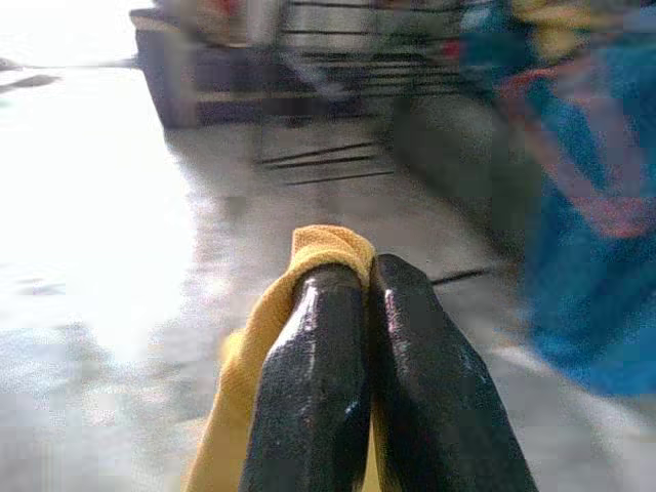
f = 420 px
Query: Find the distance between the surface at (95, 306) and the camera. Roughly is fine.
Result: It's roughly 1010 mm from the lens.
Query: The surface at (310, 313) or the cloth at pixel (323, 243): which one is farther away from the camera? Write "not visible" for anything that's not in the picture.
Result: Probably the cloth at pixel (323, 243).
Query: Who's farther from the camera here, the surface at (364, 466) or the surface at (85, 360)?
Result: That would be the surface at (85, 360).
